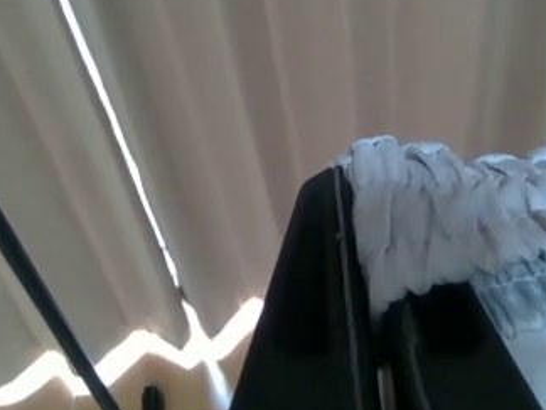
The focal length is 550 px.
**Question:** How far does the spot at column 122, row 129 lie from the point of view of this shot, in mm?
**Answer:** The spot at column 122, row 129 sits about 901 millimeters away.

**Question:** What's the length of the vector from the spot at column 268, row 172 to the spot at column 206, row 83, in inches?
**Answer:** My estimate is 8.0 inches.

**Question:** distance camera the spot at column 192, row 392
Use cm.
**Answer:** It's 117.4 centimeters away.

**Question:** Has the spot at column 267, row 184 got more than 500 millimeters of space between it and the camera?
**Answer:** Yep

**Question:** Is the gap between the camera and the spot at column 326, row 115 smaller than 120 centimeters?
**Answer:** Yep

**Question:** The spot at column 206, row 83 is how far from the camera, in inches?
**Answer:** The spot at column 206, row 83 sits about 35.2 inches away.

